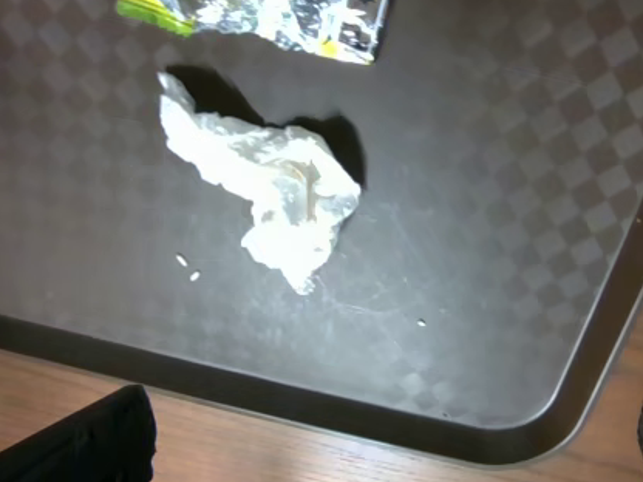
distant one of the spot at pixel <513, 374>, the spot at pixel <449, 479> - the spot at pixel <449, 479>
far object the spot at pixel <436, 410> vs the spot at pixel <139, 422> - the spot at pixel <436, 410>
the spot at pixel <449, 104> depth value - 21.1 centimeters
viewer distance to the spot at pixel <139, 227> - 27.0 centimeters
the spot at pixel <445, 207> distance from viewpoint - 22.9 centimeters
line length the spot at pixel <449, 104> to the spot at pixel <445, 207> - 4.7 centimeters
